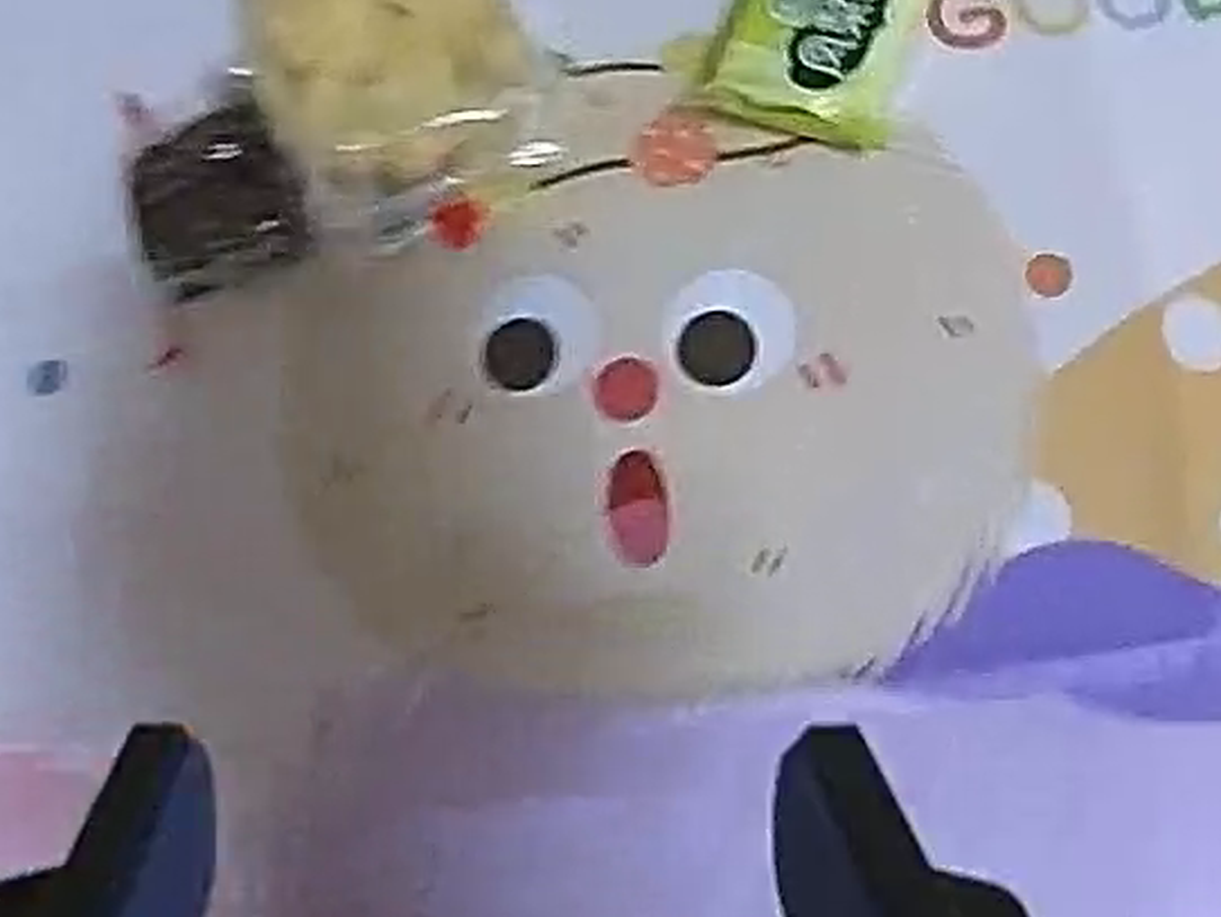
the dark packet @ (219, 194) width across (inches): 1.7
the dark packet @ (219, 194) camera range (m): 0.333
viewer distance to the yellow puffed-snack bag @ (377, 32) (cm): 32.4
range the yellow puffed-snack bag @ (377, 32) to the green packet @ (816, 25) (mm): 104
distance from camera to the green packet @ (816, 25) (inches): 11.9
